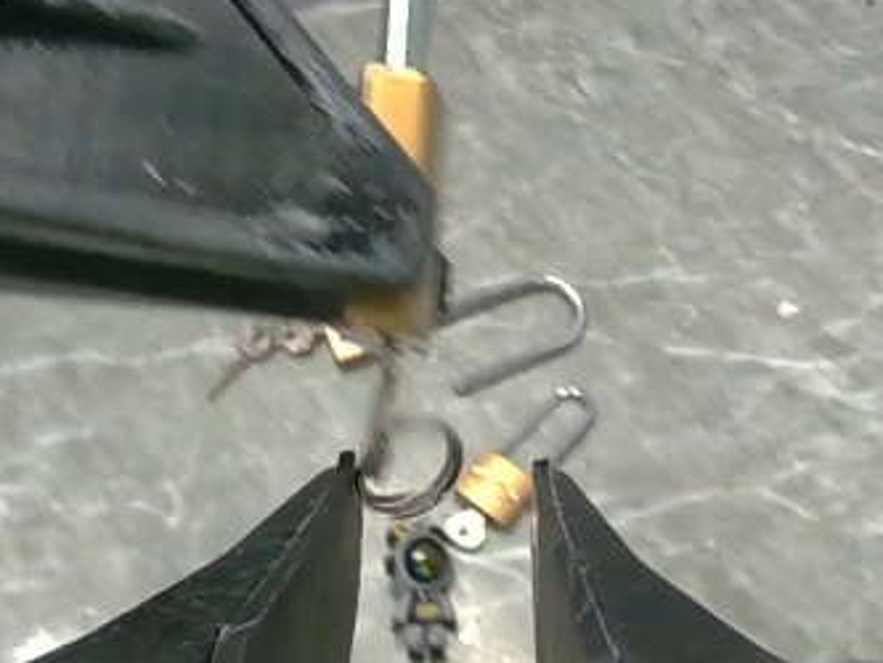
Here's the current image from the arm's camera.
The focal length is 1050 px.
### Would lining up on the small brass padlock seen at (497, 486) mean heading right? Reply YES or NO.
YES.

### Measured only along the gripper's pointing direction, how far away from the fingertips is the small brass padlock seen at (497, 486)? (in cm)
18.0

